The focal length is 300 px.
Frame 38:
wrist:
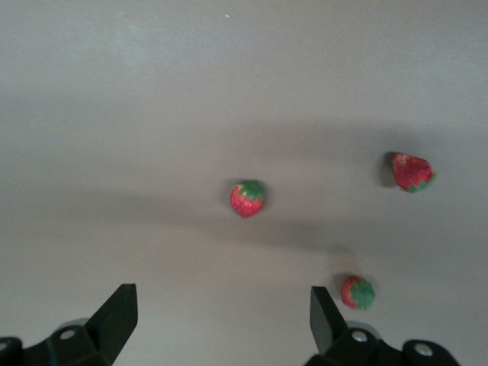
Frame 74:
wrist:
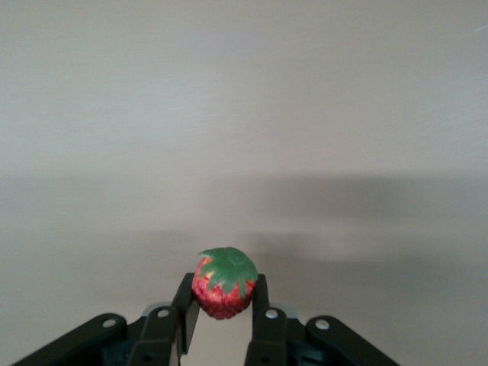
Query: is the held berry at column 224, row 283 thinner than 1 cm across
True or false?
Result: false
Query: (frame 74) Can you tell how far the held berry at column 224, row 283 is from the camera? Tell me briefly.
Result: 13 cm, roughly.
